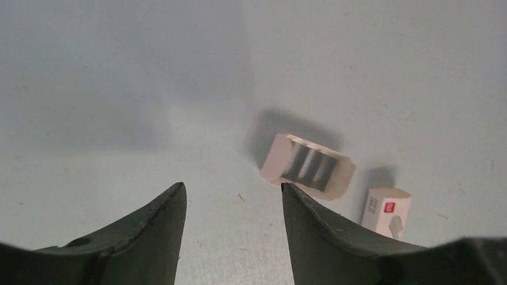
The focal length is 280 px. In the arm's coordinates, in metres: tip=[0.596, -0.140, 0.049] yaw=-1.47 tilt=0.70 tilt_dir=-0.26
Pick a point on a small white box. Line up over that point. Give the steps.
Small white box: pixel (386, 211)
Where the gripper would land: (219, 171)
Gap right in the picture: about 0.123 m
Gap up in the picture: about -0.037 m
Picture right, in the arm's axes = (cos(yaw), sin(yaw)) = (cos(-1.47), sin(-1.47)) = (0.101, -0.995)
Picture up, in the arm's axes = (-sin(yaw), cos(yaw)) = (0.995, 0.101)
Move = gap right * picture right + gap up * picture up = 0.123 * (0.101, -0.995) + (-0.037) * (0.995, 0.101) = (-0.024, -0.126) m
Target = tip + move = (0.596, -0.140) + (-0.024, -0.126) = (0.572, -0.266) m
Length of the move = sqrt((-0.024)^2 + (-0.126)^2) = 0.128 m
Lined up before the move (within 0.02 m)? 0.128 >= 0.02, so no
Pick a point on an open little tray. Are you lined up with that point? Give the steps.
Open little tray: pixel (308, 165)
Where the gripper would land: (219, 171)
Gap right in the picture: about 0.064 m
Gap up in the picture: about 0.000 m
Picture right, in the arm's axes = (cos(yaw), sin(yaw)) = (cos(-1.47), sin(-1.47)) = (0.101, -0.995)
Picture up, in the arm's axes = (-sin(yaw), cos(yaw)) = (0.995, 0.101)
Move = gap right * picture right + gap up * picture up = 0.064 * (0.101, -0.995) + 0.000 * (0.995, 0.101) = (0.006, -0.064) m
Target = tip + move = (0.596, -0.140) + (0.006, -0.064) = (0.602, -0.204) m
Length of the move = sqrt(0.006^2 + (-0.064)^2) = 0.064 m
Lined up (within 0.02 m)? 0.064 >= 0.02, so no
